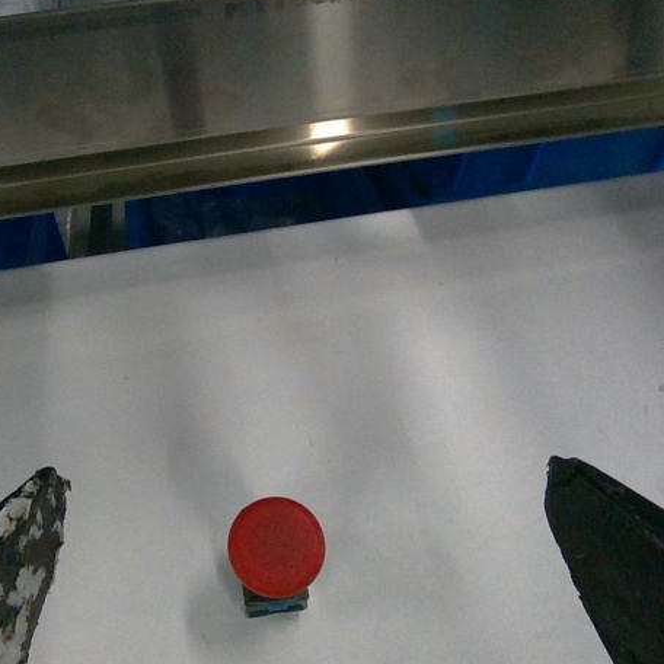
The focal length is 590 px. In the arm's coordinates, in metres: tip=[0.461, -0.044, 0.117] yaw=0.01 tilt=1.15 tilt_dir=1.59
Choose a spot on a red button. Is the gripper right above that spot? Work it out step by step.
Red button: pixel (275, 549)
Spot straight below the gripper: (302, 657)
Gap right in the image ≈ -0.009 m
Gap up in the image ≈ 0.028 m
Image right, in the arm's axes = (cos(yaw), sin(yaw)) = (cos(0.01), sin(0.01)) = (1.000, 0.010)
Image up, in the arm's axes = (-sin(yaw), cos(yaw)) = (-0.010, 1.000)
Move = gap right × image right + gap up × image up = -0.009 × (1.000, 0.010) + 0.028 × (-0.010, 1.000) = (-0.009, 0.028) m
Target = tip + move = (0.461, -0.044) + (-0.009, 0.028) = (0.452, -0.016) m
Length of the move = √((-0.009)² + 0.028²) = 0.029 m
Lined up (within 0.02 m)? 0.029 ≥ 0.02, so no
